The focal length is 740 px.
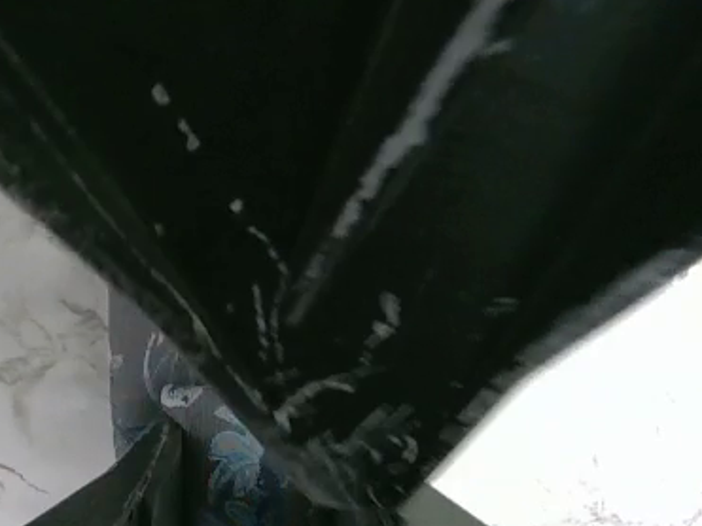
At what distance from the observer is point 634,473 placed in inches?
7.34

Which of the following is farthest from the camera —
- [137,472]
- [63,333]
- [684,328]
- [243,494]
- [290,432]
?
[684,328]

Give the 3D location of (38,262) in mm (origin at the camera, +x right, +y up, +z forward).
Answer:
(-61, 0, 140)

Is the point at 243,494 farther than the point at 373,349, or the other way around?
the point at 243,494

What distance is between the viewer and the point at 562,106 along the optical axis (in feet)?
0.186

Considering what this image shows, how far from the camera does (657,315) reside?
0.176m

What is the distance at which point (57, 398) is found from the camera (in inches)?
5.77

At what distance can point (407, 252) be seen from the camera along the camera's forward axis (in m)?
0.064

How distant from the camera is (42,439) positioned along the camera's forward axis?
0.148 metres

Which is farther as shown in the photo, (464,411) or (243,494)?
(243,494)

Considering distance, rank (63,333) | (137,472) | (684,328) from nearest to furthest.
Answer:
(137,472)
(63,333)
(684,328)

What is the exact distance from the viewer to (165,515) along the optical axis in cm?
9.2

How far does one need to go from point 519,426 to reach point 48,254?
111 millimetres

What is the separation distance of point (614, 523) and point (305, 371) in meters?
0.148

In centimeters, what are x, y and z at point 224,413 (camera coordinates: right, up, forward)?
(-2.2, -2.6, 12.5)

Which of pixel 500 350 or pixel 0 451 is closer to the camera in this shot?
pixel 500 350

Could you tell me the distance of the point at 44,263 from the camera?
0.460 feet

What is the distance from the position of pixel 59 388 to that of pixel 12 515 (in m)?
0.032

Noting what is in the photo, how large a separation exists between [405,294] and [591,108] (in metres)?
0.021

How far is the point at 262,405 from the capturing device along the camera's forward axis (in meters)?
0.073

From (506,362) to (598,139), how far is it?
2.2 centimetres

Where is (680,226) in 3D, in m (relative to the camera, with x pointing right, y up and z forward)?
(0.023, 0.002, 0.054)
